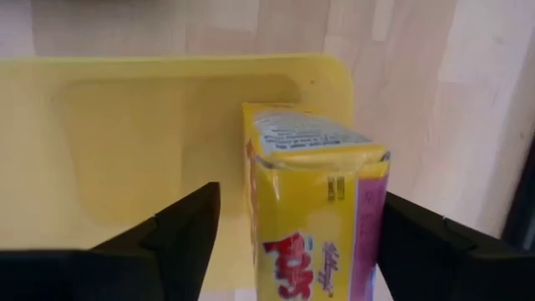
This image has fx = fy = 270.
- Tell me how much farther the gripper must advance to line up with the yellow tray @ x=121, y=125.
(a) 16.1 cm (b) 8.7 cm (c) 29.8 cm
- b
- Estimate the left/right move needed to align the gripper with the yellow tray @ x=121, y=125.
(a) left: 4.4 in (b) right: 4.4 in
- a
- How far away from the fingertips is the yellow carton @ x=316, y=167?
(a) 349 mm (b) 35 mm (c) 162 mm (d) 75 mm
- b
